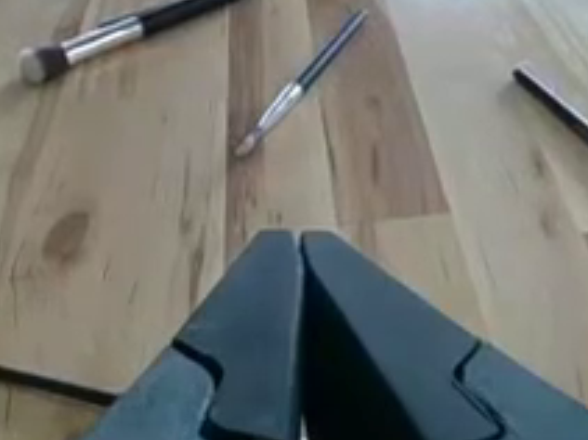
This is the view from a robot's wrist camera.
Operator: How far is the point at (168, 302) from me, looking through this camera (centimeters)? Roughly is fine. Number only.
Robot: 33
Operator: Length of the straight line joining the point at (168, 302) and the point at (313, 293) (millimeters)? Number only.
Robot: 246
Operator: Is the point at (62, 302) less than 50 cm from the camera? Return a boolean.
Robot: true
